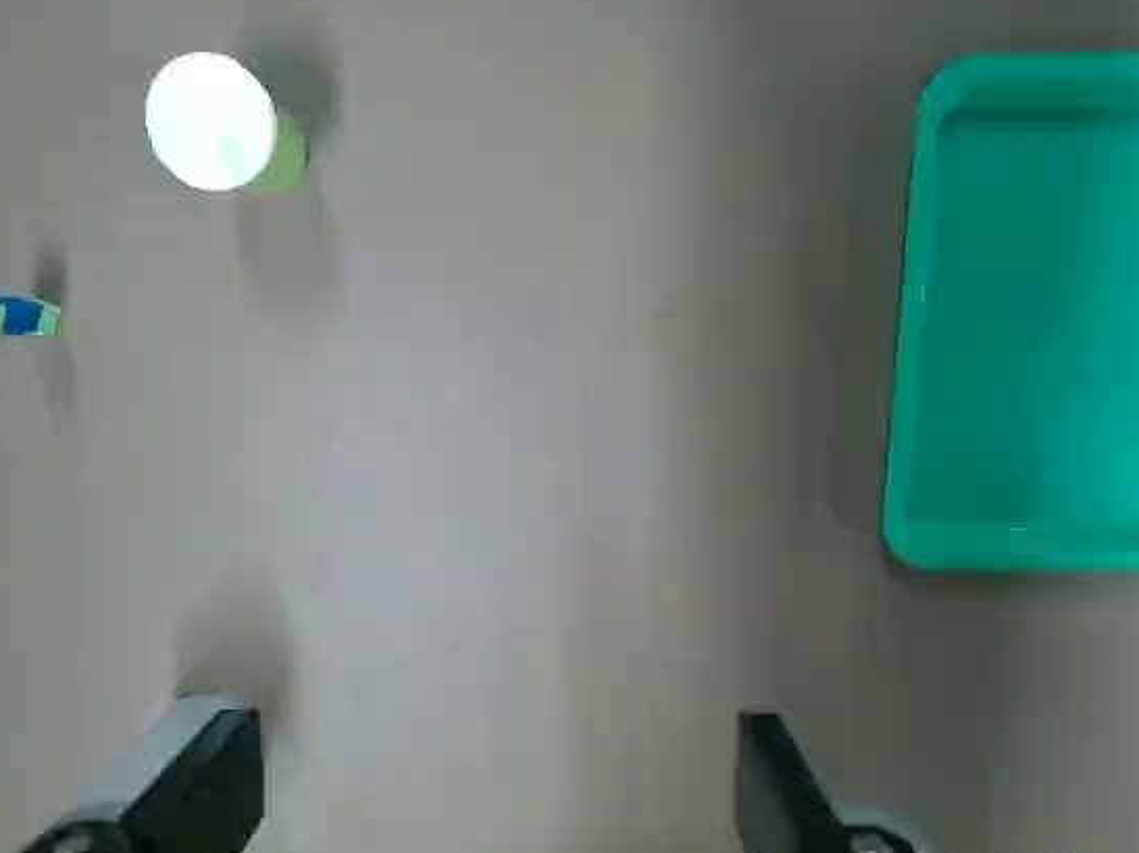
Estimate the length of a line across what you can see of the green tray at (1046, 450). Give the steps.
Real size ≈ 32.5 cm
Opposite edges: (1046, 55), (1046, 569)
Size in the image = 569 − 55 = 514 px
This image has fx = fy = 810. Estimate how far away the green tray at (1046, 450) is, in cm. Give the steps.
Depth = focal length × real size ÷ size in the image = 810 × 32.5 ÷ 514 = 51.2 cm
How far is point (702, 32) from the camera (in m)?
0.503
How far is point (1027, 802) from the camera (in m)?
0.591
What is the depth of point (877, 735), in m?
0.584
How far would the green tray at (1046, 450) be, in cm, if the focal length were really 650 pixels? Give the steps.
Depth = focal length × real size ÷ size in the image = 650 × 32.5 ÷ 514 = 41.1 cm
